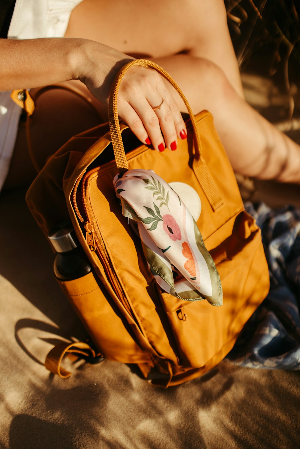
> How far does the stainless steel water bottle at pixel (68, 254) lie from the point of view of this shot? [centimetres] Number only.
50.2
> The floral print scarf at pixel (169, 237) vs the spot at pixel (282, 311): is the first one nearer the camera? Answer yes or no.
Yes.
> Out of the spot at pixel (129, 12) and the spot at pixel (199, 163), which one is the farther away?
spot at pixel (129, 12)
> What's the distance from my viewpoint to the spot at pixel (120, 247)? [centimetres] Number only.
47.6
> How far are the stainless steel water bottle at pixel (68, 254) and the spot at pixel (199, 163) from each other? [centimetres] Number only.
23.1
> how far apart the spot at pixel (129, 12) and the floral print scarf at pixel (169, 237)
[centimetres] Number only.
44.2
